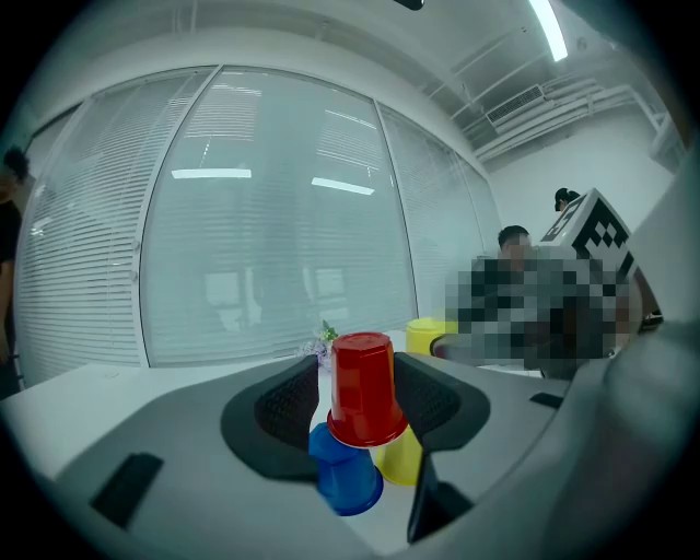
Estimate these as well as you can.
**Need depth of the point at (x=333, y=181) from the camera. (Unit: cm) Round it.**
Roughly 64cm from the viewpoint.

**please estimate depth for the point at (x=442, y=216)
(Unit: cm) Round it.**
It's about 102cm away.

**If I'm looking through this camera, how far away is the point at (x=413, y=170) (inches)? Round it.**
Somewhere near 37in.

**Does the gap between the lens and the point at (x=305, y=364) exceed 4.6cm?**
Yes.

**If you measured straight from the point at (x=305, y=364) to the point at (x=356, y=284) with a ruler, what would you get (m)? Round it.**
0.56m

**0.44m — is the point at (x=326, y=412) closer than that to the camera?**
Yes.

